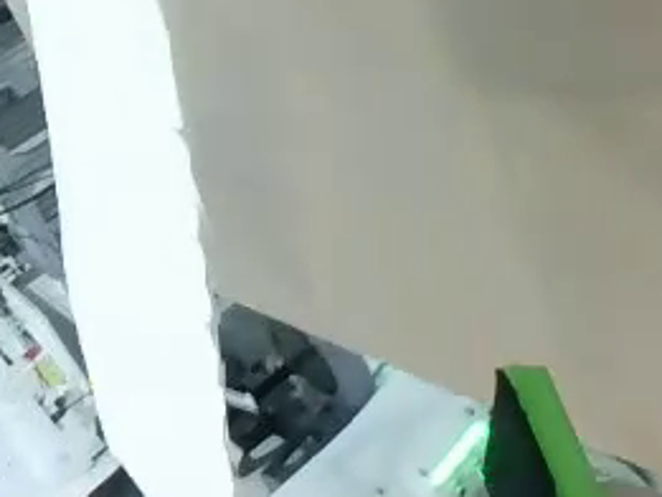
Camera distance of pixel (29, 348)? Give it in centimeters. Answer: 271.5cm.
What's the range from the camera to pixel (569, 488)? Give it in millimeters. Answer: 108mm.
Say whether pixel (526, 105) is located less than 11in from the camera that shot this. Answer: No.
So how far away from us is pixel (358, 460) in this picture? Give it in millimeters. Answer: 863mm.
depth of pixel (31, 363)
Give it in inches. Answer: 106.6in.
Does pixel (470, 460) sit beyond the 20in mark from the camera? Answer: Yes.
